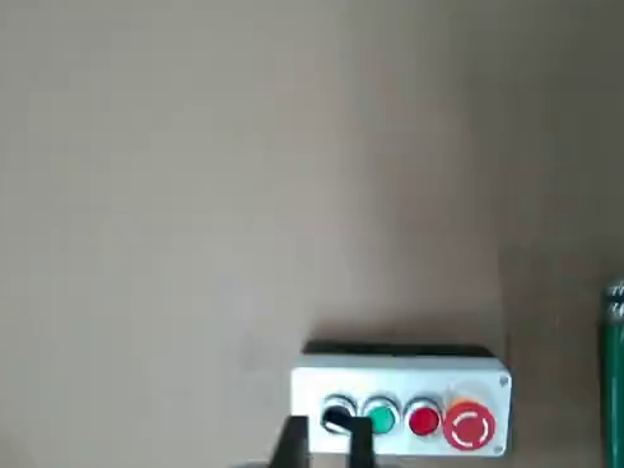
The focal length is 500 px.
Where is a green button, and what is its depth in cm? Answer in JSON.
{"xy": [382, 416], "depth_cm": 37.7}
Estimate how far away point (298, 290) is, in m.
0.44
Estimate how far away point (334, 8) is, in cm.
39.3
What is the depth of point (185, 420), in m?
0.46
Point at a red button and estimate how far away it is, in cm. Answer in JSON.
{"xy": [470, 425], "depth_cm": 36.8}
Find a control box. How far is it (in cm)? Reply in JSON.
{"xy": [433, 399], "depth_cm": 38.2}
